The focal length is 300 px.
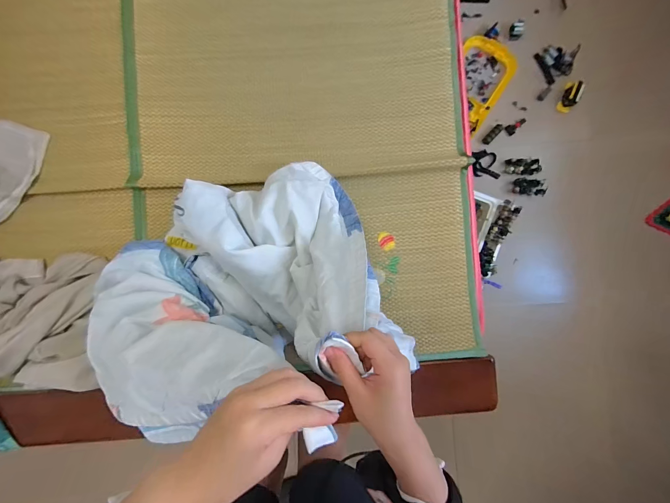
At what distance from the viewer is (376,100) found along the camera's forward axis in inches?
26.62

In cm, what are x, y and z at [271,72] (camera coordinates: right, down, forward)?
(-14.7, -41.4, 70.0)

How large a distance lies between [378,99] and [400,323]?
1.641ft

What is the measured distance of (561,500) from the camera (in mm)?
1353

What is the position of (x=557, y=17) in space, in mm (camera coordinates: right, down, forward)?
(813, -855, 1100)

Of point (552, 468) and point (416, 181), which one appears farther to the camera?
point (552, 468)

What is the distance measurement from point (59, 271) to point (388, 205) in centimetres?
73.3

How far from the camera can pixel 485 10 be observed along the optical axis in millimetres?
1108

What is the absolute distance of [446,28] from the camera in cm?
66.8

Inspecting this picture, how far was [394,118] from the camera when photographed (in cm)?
67.4

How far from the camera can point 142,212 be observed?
668 millimetres

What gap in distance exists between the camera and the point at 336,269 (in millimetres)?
474

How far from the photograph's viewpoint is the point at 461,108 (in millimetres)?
671

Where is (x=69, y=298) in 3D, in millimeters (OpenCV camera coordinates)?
(-548, 98, 623)

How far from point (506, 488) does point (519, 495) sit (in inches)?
2.16

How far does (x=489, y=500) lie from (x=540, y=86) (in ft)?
6.066

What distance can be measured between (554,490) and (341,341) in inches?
71.02

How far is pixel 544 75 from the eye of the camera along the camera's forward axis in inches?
42.73

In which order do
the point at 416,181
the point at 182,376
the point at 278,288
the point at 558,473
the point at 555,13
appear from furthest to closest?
the point at 558,473 > the point at 555,13 > the point at 416,181 > the point at 278,288 > the point at 182,376

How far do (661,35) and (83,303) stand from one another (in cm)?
211.0

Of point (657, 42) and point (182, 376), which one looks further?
point (657, 42)

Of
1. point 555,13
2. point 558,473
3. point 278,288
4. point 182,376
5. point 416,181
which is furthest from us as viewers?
point 558,473

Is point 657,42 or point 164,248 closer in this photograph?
point 164,248
